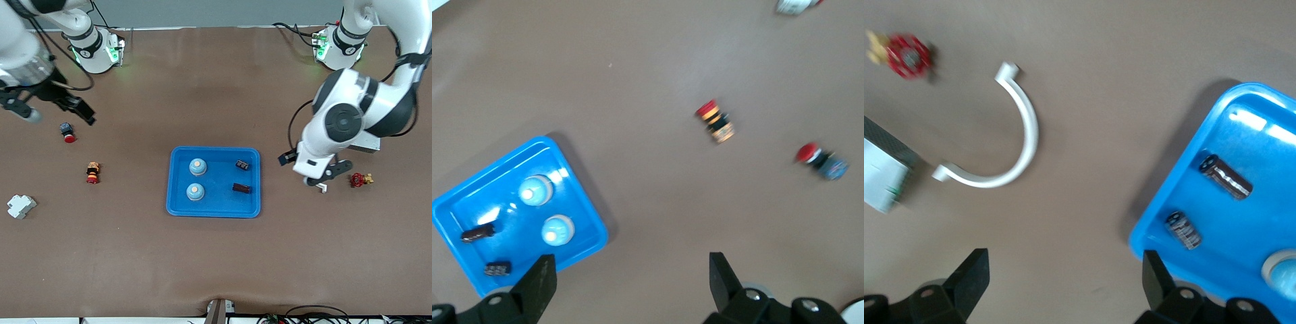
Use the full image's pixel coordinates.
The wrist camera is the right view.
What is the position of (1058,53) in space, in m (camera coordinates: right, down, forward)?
(-0.030, -0.137, 0.322)

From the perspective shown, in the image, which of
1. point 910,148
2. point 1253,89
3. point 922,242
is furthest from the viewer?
point 922,242

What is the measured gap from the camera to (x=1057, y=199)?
1.271 feet

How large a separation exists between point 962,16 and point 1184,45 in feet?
0.896

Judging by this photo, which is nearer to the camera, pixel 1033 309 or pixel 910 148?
pixel 910 148

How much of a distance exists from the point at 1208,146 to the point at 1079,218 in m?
0.204

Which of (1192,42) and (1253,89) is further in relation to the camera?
(1192,42)

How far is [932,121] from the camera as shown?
0.374 m

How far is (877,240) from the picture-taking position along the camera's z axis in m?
0.460

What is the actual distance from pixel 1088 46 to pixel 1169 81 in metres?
0.107

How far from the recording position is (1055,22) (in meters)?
0.312

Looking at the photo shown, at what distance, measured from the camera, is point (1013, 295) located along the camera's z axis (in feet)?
1.504

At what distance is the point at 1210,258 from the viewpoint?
15.07 inches

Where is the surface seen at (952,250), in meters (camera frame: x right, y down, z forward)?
(-0.222, 0.147, 0.445)

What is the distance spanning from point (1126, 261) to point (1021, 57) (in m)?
0.330

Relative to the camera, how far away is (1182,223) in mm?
344

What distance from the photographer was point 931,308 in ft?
0.305
